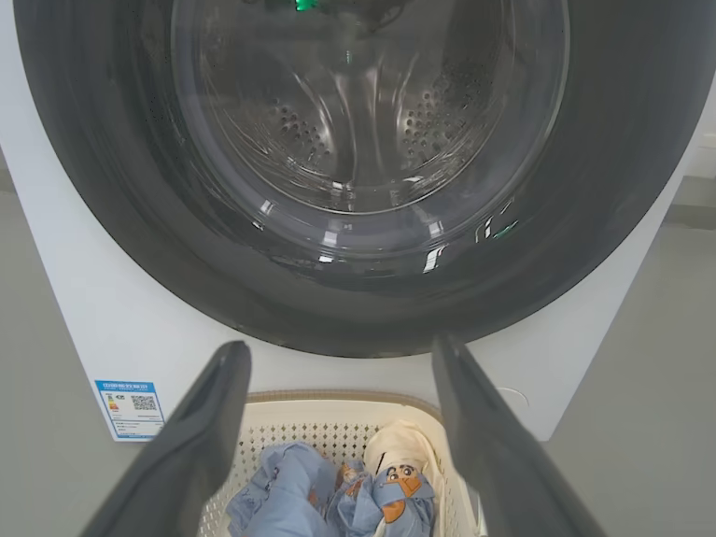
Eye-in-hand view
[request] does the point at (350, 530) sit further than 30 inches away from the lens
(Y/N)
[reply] N
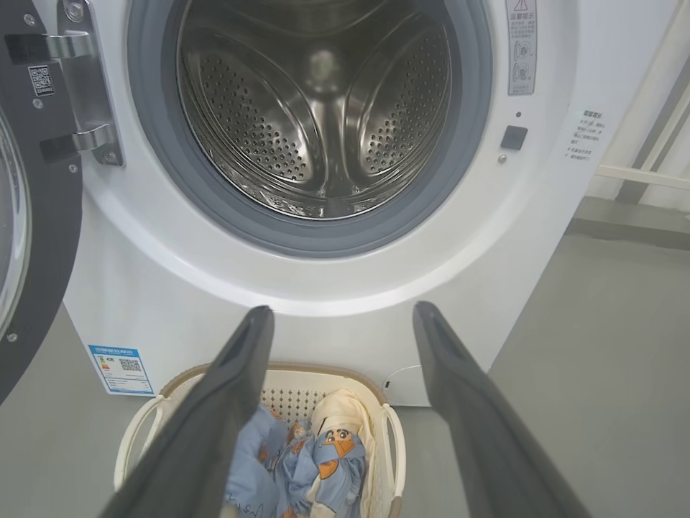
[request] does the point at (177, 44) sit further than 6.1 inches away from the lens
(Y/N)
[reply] Y
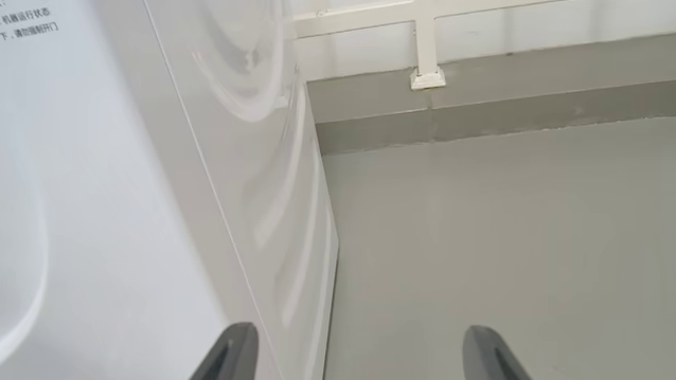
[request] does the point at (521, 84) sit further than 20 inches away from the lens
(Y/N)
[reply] Y
